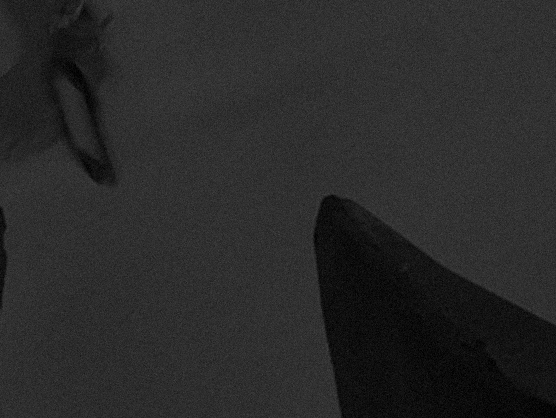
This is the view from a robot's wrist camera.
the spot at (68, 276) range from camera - 35 cm
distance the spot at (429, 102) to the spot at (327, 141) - 6 cm
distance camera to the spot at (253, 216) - 39 cm
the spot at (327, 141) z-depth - 42 cm
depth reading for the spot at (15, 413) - 32 cm
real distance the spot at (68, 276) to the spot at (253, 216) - 8 cm
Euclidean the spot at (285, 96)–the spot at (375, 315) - 31 cm
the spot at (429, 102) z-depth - 45 cm
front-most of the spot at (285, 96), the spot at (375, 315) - the spot at (375, 315)
